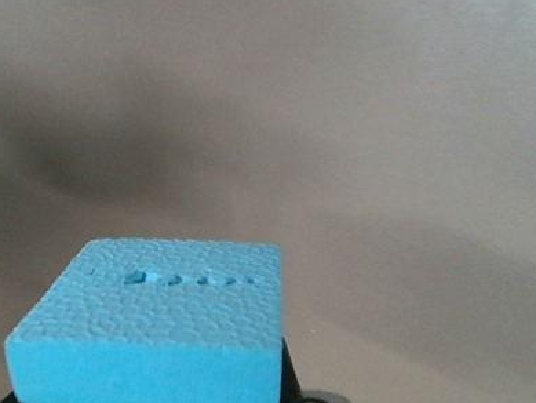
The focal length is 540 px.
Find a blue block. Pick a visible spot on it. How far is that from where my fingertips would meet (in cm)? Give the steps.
Where the fingertips would meet: pixel (170, 360), depth ≈ 16.4 cm
Blue block: pixel (145, 360), depth ≈ 10.7 cm
Forward = object depth - fingertip depth = 10.7 - 16.4 = -5.7 cm
Right of the fingertips ≈ -0.1 cm
Down from the fingertips ≈ -2.1 cm
Straight-line distance = √(forward² + right² + down²) = √((-5.7)² + (-0.1)² + (-2.1)²) = 6.1 cm
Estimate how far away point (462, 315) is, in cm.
28.7
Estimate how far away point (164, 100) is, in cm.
28.8
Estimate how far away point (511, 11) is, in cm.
23.0
